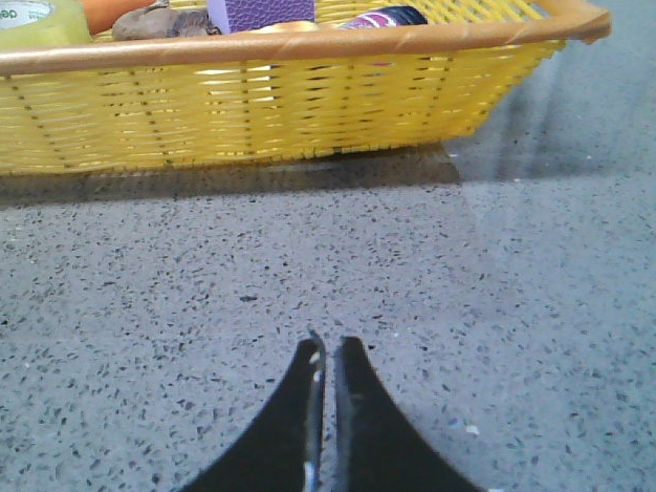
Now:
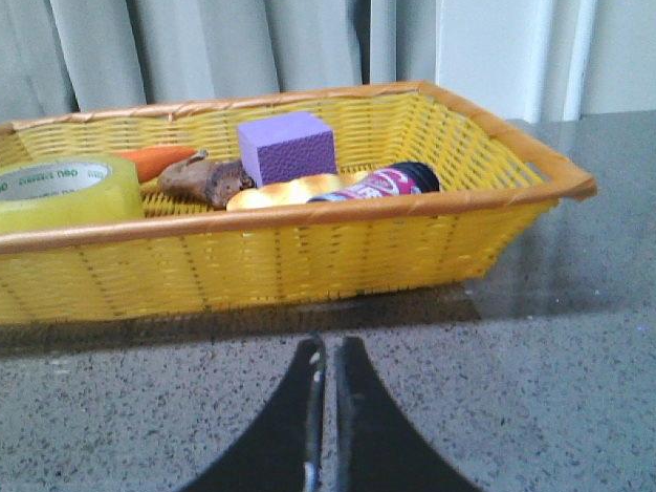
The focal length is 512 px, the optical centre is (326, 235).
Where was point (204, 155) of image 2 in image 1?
[165, 5]
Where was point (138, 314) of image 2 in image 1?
[92, 167]
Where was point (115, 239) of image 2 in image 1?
[51, 67]
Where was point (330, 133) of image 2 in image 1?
out of view
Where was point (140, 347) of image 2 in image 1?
[95, 202]
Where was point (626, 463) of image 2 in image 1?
[607, 316]
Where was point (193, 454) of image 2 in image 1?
[153, 304]
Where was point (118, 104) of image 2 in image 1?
out of view
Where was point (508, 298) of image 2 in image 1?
[495, 161]
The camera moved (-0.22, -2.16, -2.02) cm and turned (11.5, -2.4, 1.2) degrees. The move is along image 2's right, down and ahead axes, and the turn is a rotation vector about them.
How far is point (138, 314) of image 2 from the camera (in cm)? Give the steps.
In image 1: (92, 167)
Lens distortion: small
Without the rotation = (92, 167) rotated by (-11.5, 2.4, -1.2) degrees = (118, 275)
Disparity in y = 275 - 314 = -39 px
Pixels from centre = 275 - 235 = 40 px
Depth = (focal length * move down - pixels from centre * move ahead) / disparity = (512 * (-2.16) - 40 * (-2.02)) / (-39) = (-1105.92 - (-80.8)) / (-39) = -1025.12 / (-39) = 26.3 cm
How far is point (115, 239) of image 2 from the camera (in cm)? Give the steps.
In image 1: (51, 67)
Lens distortion: small
Without the rotation = (51, 67) rotated by (-11.5, 2.4, -1.2) degrees = (87, 183)
Disparity in y = 183 - 239 = -56 px
Pixels from centre = 183 - 235 = -52 px
Depth = (focal length * move down - pixels from centre * move ahead) / disparity = (512 * (-2.16) - (-52) * (-2.02)) / (-56) = (-1105.92 - 105.04) / (-56) = -1210.96 / (-56) = 21.6 cm
